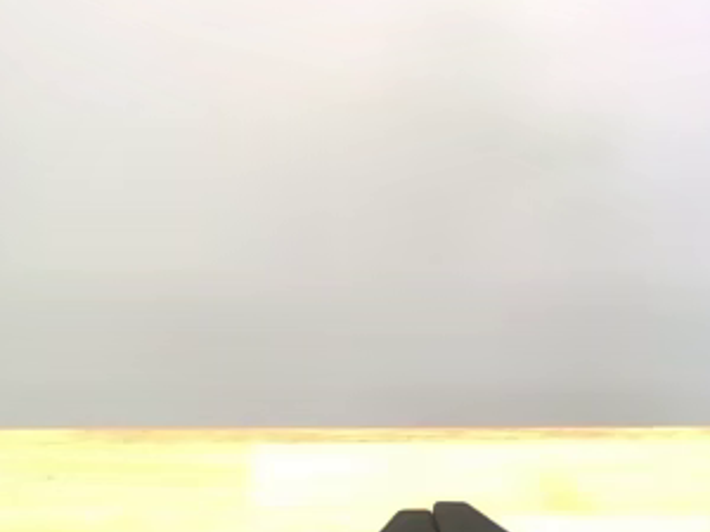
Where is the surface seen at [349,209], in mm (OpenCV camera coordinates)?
(-7, -59, 1021)

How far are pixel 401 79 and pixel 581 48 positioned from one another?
189 mm

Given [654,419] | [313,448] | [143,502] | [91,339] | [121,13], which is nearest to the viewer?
[143,502]

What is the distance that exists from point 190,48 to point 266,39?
7.6cm

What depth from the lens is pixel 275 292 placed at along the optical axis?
1041mm

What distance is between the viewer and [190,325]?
1.042 meters

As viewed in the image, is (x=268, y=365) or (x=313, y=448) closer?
(x=313, y=448)

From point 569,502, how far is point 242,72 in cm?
63.5

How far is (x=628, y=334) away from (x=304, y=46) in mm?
498

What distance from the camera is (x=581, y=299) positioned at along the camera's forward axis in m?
1.080

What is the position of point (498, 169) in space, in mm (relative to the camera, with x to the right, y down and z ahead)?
(154, -102, 1024)

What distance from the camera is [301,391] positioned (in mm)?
1084

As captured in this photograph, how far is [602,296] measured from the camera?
1.083 metres

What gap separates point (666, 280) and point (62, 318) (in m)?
0.685

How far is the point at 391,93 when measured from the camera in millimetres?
989

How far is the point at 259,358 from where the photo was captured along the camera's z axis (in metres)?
1.065

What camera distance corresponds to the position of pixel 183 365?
1.056 metres

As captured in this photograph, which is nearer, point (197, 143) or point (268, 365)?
point (197, 143)

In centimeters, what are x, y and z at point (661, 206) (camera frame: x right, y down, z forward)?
(34.1, -6.4, 105.5)

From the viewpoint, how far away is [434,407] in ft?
3.636

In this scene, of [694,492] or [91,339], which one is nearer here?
[694,492]

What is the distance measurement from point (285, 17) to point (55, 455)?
59.2 cm

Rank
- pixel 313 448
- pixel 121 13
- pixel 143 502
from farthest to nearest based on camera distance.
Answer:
pixel 121 13
pixel 313 448
pixel 143 502
